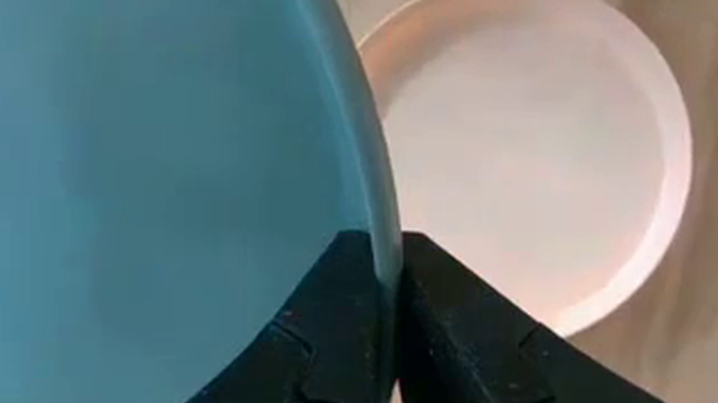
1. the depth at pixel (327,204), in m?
0.107 meters, roughly.
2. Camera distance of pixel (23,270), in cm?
Roughly 14.1 centimeters.
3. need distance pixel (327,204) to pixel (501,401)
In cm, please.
About 4.9 centimeters apart.
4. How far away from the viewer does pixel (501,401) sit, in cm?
6.4 centimeters from the camera.
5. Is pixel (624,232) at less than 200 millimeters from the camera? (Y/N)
N
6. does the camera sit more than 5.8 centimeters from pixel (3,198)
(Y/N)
Y
